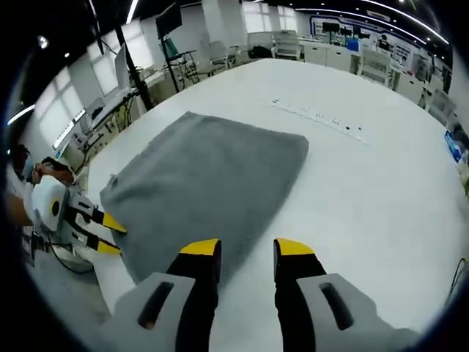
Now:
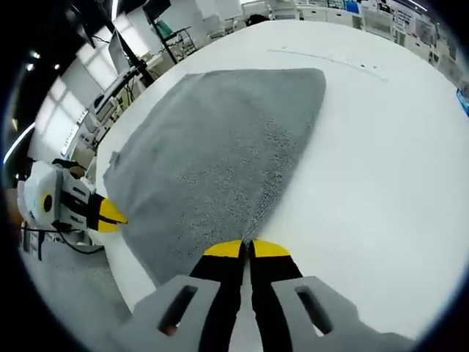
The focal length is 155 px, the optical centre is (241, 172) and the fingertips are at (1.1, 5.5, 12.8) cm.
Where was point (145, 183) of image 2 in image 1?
[139, 211]
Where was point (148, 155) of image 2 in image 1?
[143, 187]
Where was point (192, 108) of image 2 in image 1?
[188, 154]
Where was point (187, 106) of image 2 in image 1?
[184, 151]
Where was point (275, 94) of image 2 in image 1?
[261, 156]
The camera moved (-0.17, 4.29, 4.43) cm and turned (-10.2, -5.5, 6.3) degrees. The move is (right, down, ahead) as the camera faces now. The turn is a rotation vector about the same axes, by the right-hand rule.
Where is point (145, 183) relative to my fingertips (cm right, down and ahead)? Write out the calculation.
Match in image 1: (139, 211)
Lens distortion: too large to triangulate
Depth: about 18.4 cm
Right of the camera: about -13.2 cm
Down from the camera: about 1.6 cm
Offset = (right, down, depth) - fingertips = (-13.2, 1.6, 18.4) - (1.1, 5.5, 12.8) = (-14.3, -3.9, 5.6) cm
Is that point where the fingertips would close? no
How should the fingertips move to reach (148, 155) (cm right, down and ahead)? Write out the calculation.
Match in image 1: (143, 187)
Lens distortion: too large to triangulate
Depth: about 21.4 cm
Right of the camera: about -14.8 cm
Down from the camera: about -2.7 cm
Offset = (right, down, depth) - fingertips = (-14.8, -2.7, 21.4) - (1.1, 5.5, 12.8) = (-15.9, -8.2, 8.6) cm
Is that point where the fingertips would close? no
